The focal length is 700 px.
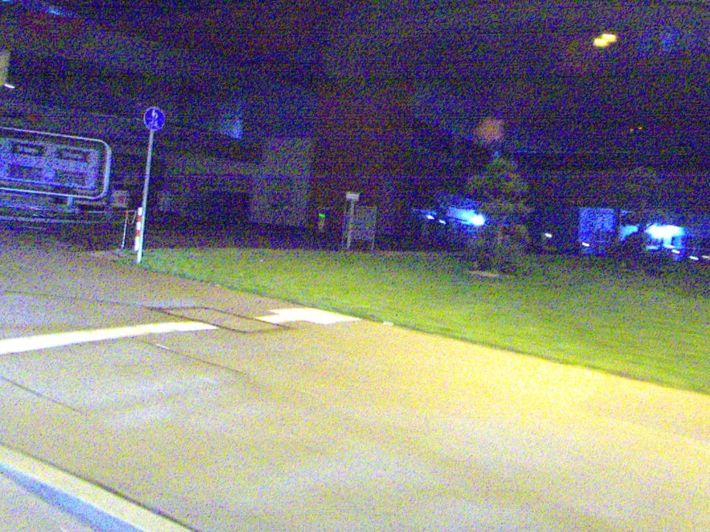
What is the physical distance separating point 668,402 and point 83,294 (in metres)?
7.15

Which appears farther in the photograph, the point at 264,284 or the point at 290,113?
the point at 290,113

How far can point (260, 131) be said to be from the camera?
55.2 m

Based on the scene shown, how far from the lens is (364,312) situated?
10.2 m

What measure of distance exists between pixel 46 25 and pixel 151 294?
42.3m

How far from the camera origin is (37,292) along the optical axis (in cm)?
912

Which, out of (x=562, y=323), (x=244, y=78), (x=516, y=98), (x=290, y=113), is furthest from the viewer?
(x=290, y=113)

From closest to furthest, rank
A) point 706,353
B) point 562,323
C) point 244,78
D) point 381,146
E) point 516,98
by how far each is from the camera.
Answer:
point 706,353
point 562,323
point 516,98
point 381,146
point 244,78

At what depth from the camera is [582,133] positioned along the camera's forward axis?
183 ft

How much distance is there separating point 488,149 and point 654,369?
62.3 m

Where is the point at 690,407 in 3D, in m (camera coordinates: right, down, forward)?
(3.17, 1.29, 6.74)

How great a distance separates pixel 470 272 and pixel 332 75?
32186 mm

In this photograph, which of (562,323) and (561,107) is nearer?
(562,323)

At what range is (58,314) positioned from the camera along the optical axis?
25.9 feet

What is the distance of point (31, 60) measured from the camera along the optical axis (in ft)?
175

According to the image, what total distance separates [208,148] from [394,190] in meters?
13.9

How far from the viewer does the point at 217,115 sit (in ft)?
217

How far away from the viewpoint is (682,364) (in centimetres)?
840

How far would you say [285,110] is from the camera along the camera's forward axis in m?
57.5

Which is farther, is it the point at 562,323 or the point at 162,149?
the point at 162,149

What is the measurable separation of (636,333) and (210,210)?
2310 inches

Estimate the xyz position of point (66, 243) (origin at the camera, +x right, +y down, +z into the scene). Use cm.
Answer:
(-672, -52, 1641)

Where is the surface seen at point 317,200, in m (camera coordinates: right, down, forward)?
(-2.76, -4.68, 52.20)
